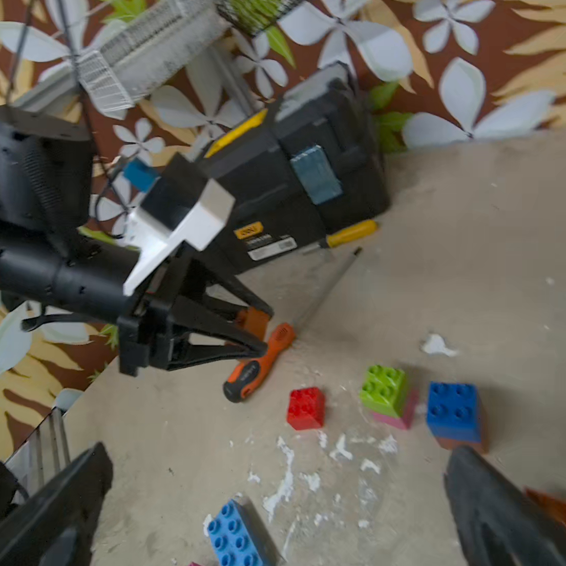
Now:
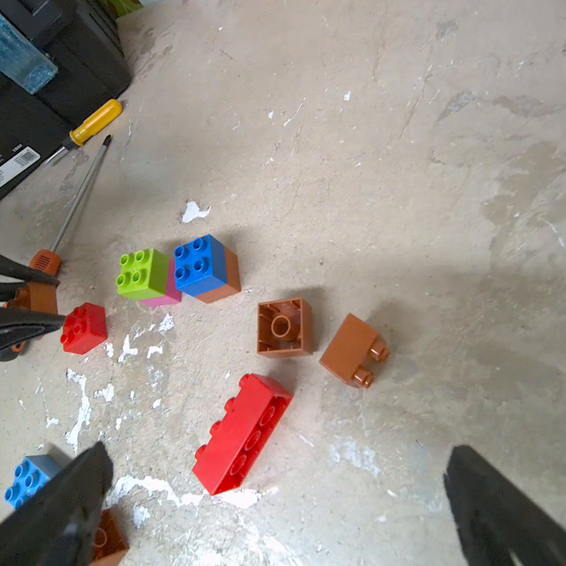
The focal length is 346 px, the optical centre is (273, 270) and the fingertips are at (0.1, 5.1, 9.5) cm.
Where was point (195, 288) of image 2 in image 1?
[444, 431]
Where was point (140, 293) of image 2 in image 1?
[379, 406]
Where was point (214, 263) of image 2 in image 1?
[476, 417]
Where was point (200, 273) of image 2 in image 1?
[460, 421]
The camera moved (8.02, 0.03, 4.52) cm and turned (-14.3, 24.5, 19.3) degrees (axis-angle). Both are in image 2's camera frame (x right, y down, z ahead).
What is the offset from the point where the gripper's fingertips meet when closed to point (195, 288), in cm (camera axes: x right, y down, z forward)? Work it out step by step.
In image 1: (444, 431)
Lens distortion: small
Corrected for the turn = (444, 431) rotated by (14.3, -24.5, -19.3) degrees = (303, 293)
Parallax in x = 303 - 195 = 108 px
Pixels from centre = 303 - 273 = 30 px
Depth = (focal length × move right - pixels from centre × move ahead) / parallax = (346 × 8.02 - 30 × 4.52) / 108 = (2774.92 - 135.6) / 108 = 2639.32 / 108 = 24.4 cm
Right of the camera = (x - centre x) × depth / focal length = (195 - 273) × 24.4 / 346 = -5.5 cm
Down from the camera = (y - centre y) × depth / focal length = (288 - 270) × 24.4 / 346 = 1.3 cm
Offset = (right, down, depth) - fingertips = (-5.5, 1.3, 24.4) - (0.1, 5.1, 9.5) = (-5.6, -3.8, 14.9) cm
Would the fingertips close on that exact spot? no
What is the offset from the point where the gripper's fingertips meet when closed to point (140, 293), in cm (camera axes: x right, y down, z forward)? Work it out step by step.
In image 1: (379, 406)
Lens distortion: small
Corrected for the turn = (379, 406) rotated by (14.3, -24.5, -19.3) degrees = (249, 295)
Parallax in x = 249 - 140 = 109 px
Pixels from centre = 249 - 273 = -24 px
Depth = (focal length × move right - pixels from centre × move ahead) / parallax = (346 × 8.02 - (-24) × 4.52) / 109 = (2774.92 - (-108.48)) / 109 = 2883.4 / 109 = 26.5 cm
Right of the camera ≈ -10.2 cm
Down from the camera ≈ 1.6 cm
Offset = (right, down, depth) - fingertips = (-10.2, 1.6, 26.5) - (0.1, 5.1, 9.5) = (-10.3, -3.5, 17.0) cm
Would the fingertips close on that exact spot? no
